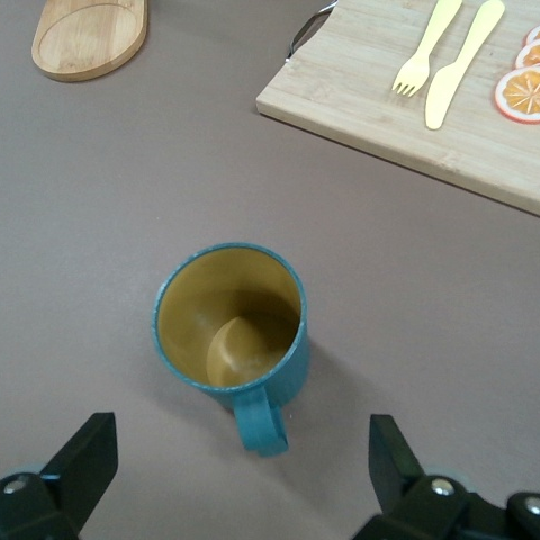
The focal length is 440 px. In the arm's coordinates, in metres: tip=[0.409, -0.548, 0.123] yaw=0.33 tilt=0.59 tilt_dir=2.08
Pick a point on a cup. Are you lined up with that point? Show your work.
Cup: at (234, 331)
Going straight down, the gripper lands at: (280, 466)
Error right in the picture ≈ -0.032 m
Error up in the picture ≈ 0.095 m
Picture right, in the arm's axes = (cos(yaw), sin(yaw)) = (cos(0.33), sin(0.33)) = (0.946, 0.324)
Picture up, in the arm's axes = (-sin(yaw), cos(yaw)) = (-0.324, 0.946)
Move = error right × picture right + error up × picture up = -0.032 × (0.946, 0.324) + 0.095 × (-0.324, 0.946) = (-0.061, 0.080) m
Target = tip + move = (0.409, -0.548) + (-0.061, 0.080) = (0.348, -0.468) m
Length of the move = √((-0.061)² + 0.080²) = 0.101 m
Lined up (within 0.02 m)? 0.101 ≥ 0.02, so no
